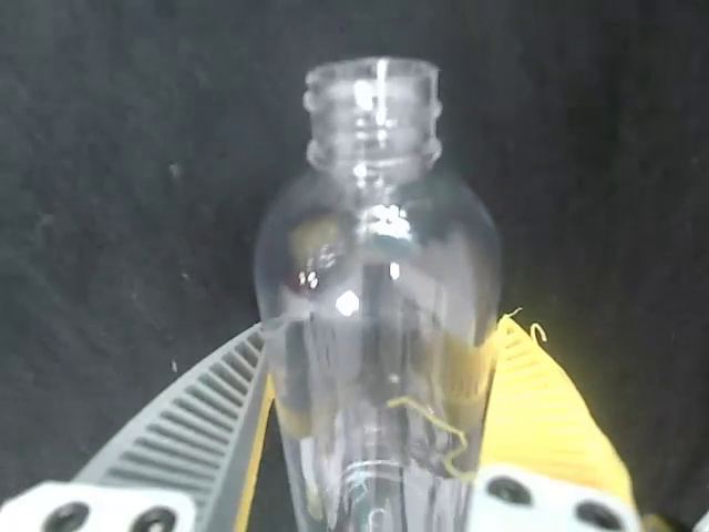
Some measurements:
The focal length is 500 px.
* **pixel x=543, y=126 range from camera:** 95 mm.
* **pixel x=82, y=388 camera depth:** 123 mm.
* **camera-to-pixel x=64, y=232 distance:** 102 mm.
* **distance between pixel x=64, y=232 and pixel x=670, y=101:** 119 mm.
* **pixel x=117, y=89 distance to camera:** 88 mm.
* **sensor-to-pixel x=216, y=385 distance:** 101 mm.
